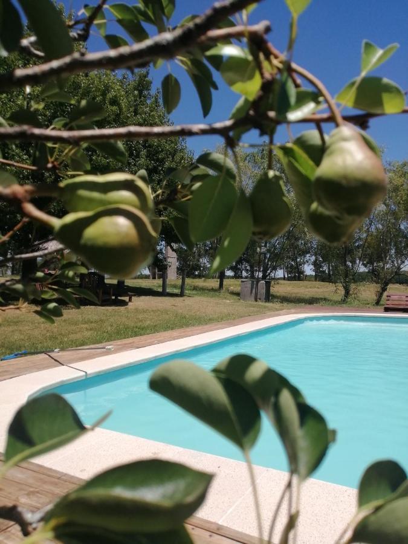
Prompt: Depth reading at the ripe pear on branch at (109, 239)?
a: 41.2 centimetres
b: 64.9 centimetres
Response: a

